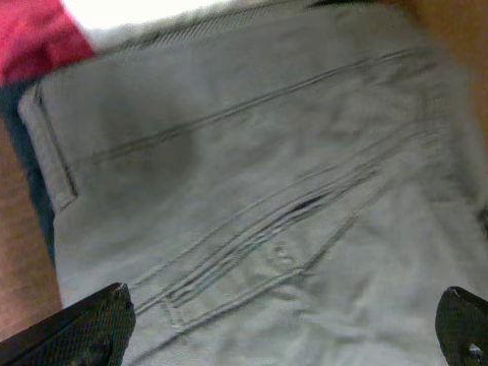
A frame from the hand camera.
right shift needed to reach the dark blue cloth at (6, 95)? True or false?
False
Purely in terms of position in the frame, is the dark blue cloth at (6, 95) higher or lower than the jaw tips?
Higher
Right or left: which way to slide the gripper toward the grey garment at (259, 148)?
Left
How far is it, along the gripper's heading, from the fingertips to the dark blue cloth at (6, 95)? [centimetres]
About 6.1 cm
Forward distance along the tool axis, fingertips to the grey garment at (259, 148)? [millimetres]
About 79 mm
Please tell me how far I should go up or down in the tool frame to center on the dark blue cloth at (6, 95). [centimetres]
Up: 4.8 cm
